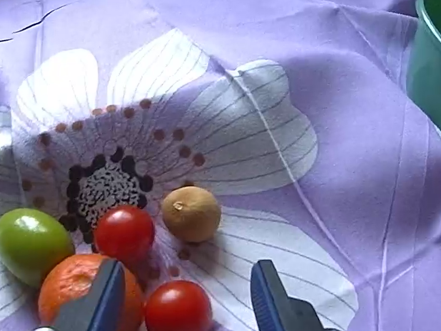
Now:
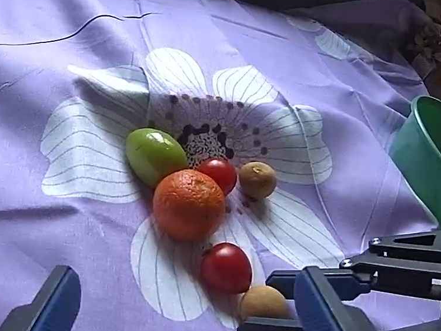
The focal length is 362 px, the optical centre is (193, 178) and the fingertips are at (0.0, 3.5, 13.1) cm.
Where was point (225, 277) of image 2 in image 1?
out of view
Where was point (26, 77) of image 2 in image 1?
out of view
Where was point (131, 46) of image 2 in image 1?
[5, 77]
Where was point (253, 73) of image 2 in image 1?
[177, 39]
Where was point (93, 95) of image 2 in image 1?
out of view
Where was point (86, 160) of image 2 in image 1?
out of view
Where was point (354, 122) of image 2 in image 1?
[341, 57]
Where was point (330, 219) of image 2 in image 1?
[327, 232]
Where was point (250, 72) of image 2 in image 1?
[173, 40]
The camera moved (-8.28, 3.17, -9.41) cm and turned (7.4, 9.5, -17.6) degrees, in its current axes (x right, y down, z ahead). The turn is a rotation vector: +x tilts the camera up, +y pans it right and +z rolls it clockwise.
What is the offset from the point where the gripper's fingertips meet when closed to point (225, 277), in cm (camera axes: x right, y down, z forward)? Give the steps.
In image 1: out of view, so can't triangulate
Depth by eye ≈ 18.9 cm
Right of the camera = (x − centre x) × depth / focal length = (225 − 193) × 18.9 / 362 = 1.7 cm
Down from the camera = (y − centre y) × depth / focal length = (277 − 178) × 18.9 / 362 = 5.2 cm
Offset = (right, down, depth) − fingertips = (1.7, 5.2, 18.9) − (0.0, 3.5, 13.1) = (1.7, 1.7, 5.8) cm
If I closed now, would that point be between the fingertips? no
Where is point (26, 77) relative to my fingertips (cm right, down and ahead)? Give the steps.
In image 1: out of view, so can't triangulate
Depth by eye ≈ 22.8 cm
Right of the camera ≈ -11.8 cm
Down from the camera ≈ -7.1 cm
Offset = (right, down, depth) − fingertips = (-11.8, -7.1, 22.8) − (0.0, 3.5, 13.1) = (-11.8, -10.6, 9.7) cm
If I closed now, would that point be between the fingertips? no
